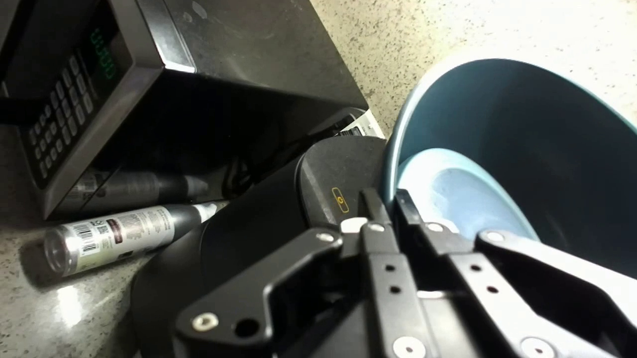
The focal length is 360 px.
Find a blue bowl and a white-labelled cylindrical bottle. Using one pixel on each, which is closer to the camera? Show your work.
Blue bowl: pixel (527, 134), depth ≈ 23.5 cm
White-labelled cylindrical bottle: pixel (130, 235), depth ≈ 40.8 cm
Comparison: 23.5 < 40.8
Answer: blue bowl
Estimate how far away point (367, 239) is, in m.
0.122
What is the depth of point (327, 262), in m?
0.117
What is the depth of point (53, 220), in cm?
38.3
